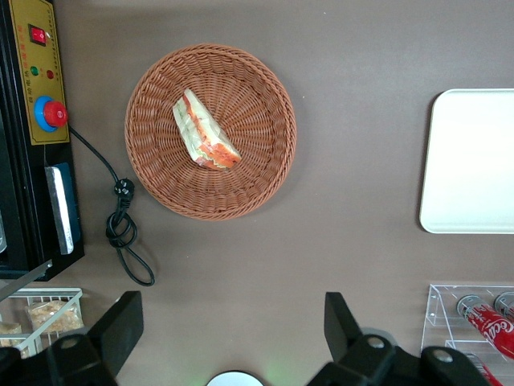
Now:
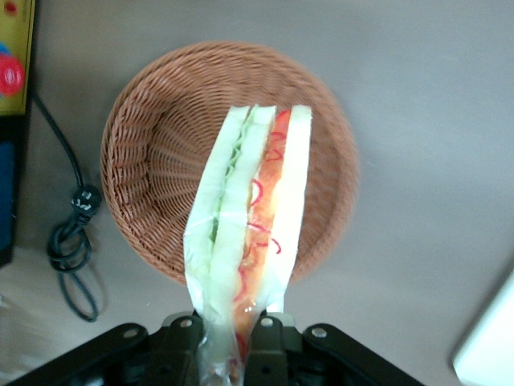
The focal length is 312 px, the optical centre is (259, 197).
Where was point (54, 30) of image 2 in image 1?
[75, 83]
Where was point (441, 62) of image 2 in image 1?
[320, 17]
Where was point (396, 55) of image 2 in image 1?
[291, 22]
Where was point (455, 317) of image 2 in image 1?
[407, 186]
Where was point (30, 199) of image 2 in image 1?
[86, 204]
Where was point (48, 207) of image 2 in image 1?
[99, 206]
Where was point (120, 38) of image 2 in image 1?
[117, 73]
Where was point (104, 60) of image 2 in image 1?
[110, 91]
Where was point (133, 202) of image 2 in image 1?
[156, 175]
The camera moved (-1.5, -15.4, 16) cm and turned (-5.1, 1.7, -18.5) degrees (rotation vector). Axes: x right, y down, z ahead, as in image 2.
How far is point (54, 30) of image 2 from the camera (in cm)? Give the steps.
Match in image 1: (75, 83)
Lens distortion: small
Corrected for the turn = (75, 83) rotated by (5.1, -1.7, 18.5) degrees = (107, -10)
Disparity in x = 107 - 54 = 53 px
Pixels from centre = 107 - 259 = -152 px
Depth = (focal length * move right - pixels from centre * move ahead) / disparity = (312 * (-1.5) - (-152) * 16) / 53 = (-468 - (-2432)) / 53 = 1964 / 53 = 37.1 cm
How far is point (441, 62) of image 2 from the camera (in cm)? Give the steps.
Match in image 1: (320, 17)
Lens distortion: small
Corrected for the turn = (320, 17) rotated by (5.1, -1.7, 18.5) degrees = (374, 9)
Disparity in x = 374 - 441 = -67 px
Pixels from centre = 374 - 259 = 115 px
Depth = (focal length * move right - pixels from centre * move ahead) / disparity = (312 * (-1.5) - 115 * 16) / (-67) = (-468 - 1840) / (-67) = -2308 / (-67) = 34.4 cm
